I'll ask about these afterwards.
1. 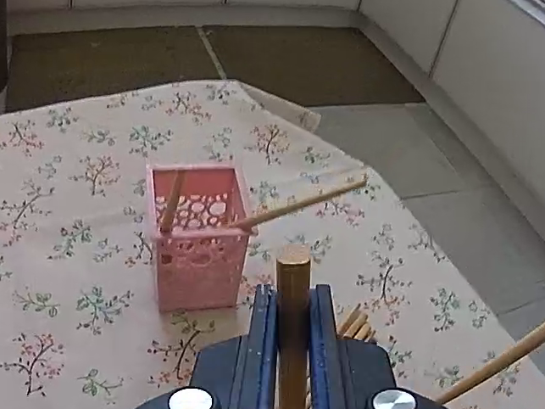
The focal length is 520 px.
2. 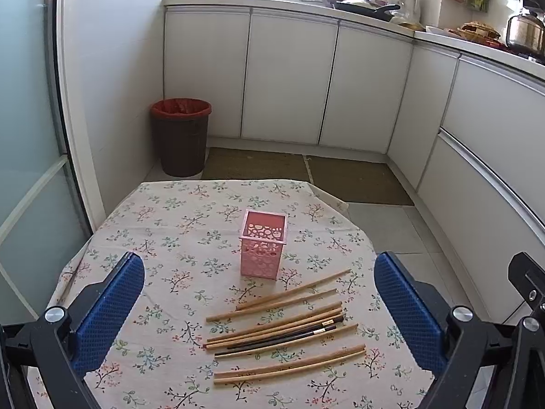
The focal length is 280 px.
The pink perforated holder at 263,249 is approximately 6.9 cm in width.
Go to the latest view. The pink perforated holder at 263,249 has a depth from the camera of 45.6 cm.
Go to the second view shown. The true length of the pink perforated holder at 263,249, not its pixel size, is 11.9 cm.
